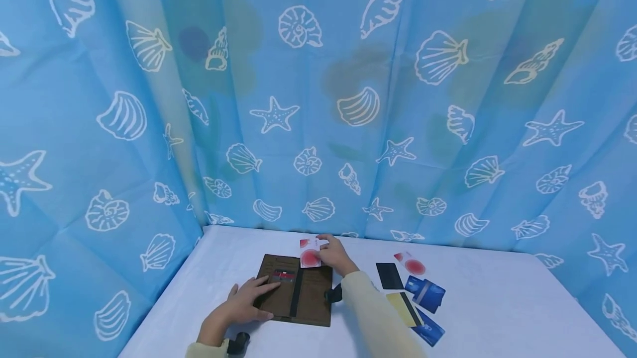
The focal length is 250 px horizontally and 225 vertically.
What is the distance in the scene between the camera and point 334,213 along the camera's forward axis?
0.74 meters

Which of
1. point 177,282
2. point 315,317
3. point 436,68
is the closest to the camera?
point 436,68

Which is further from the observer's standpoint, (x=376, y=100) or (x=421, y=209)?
(x=421, y=209)

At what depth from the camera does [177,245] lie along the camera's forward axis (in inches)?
25.29

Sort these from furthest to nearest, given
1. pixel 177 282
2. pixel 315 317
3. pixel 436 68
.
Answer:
pixel 177 282 → pixel 315 317 → pixel 436 68

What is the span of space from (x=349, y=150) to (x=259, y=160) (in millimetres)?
225

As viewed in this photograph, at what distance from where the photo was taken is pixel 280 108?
0.55 m

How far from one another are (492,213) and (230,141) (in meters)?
0.74

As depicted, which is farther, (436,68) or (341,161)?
(341,161)

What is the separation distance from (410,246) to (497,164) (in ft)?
1.11

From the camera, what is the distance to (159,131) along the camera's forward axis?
0.54m

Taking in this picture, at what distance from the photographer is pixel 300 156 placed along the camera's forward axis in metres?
0.62

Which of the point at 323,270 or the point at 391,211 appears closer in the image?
the point at 323,270

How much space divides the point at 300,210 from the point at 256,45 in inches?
18.43

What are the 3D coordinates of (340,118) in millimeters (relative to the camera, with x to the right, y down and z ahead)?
(61, -154, 556)

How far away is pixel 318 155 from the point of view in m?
0.63

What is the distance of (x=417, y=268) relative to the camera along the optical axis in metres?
0.67

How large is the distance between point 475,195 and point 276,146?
1.779 feet

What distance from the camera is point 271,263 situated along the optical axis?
66.2cm

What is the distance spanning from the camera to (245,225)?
790 millimetres

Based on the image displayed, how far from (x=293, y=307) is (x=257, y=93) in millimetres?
534

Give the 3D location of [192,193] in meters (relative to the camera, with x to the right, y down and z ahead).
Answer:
(-0.359, 0.045, 0.736)

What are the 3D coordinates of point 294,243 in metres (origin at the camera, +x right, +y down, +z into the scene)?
(-0.055, 0.209, 0.736)
